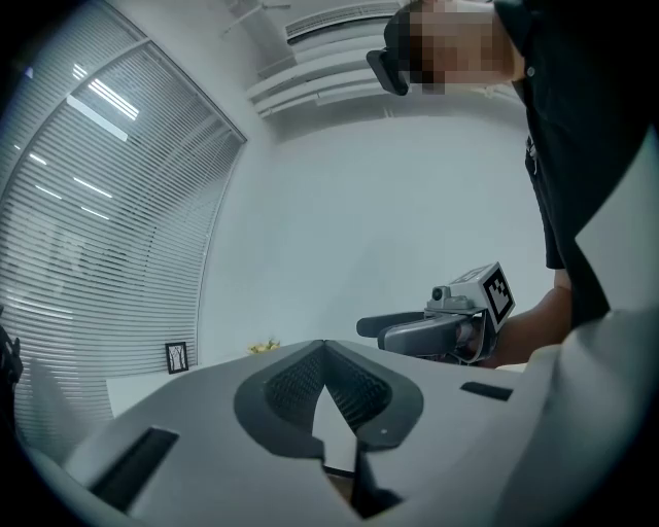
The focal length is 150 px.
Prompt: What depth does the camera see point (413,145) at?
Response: around 89.3 cm

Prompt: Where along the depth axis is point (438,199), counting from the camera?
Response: around 77.3 cm

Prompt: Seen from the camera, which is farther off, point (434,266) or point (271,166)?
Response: point (271,166)

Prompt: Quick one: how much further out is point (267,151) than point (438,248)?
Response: around 55.2 cm

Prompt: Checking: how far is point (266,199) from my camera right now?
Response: around 117.9 cm

